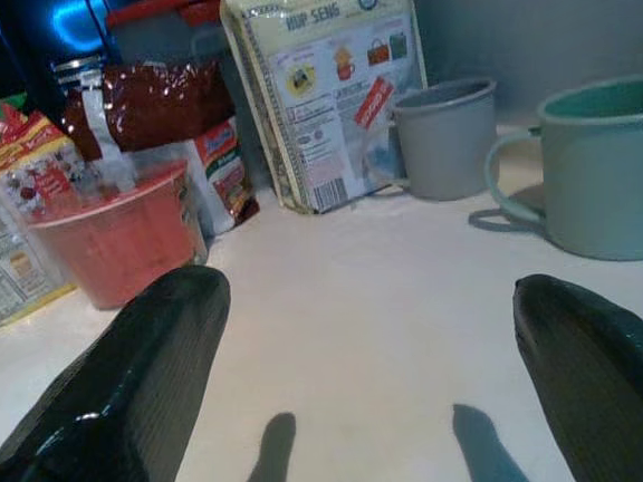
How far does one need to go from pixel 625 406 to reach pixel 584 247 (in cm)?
22.3

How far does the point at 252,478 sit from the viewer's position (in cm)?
18.5

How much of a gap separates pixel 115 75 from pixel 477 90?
0.328 meters

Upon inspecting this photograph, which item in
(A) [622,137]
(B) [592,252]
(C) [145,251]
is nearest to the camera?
(A) [622,137]

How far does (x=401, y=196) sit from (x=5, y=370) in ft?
1.117

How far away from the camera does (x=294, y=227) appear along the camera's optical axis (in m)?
0.426

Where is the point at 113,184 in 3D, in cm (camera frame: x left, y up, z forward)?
(17.7, 4.8, 38.9)

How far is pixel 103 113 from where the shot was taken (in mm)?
422

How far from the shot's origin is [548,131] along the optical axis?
24.2cm

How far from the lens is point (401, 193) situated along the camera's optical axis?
1.393ft

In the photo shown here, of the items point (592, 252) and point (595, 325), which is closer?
point (595, 325)

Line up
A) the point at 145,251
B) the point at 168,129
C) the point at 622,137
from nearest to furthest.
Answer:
1. the point at 622,137
2. the point at 145,251
3. the point at 168,129

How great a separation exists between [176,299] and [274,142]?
0.352m

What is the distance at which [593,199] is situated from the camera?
238 mm

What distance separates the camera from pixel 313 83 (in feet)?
1.238

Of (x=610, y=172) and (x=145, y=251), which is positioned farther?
(x=145, y=251)

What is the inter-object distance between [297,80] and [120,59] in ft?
0.819

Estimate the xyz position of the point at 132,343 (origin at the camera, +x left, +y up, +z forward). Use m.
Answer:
(0.028, -0.015, 0.068)

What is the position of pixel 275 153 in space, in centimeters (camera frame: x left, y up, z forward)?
(4.4, 8.3, 43.2)

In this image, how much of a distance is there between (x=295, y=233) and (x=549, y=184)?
21.9cm

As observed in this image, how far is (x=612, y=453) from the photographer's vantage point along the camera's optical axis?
0.066 metres

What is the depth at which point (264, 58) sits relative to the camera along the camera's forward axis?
1.193 feet

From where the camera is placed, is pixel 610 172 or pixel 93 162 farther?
pixel 93 162
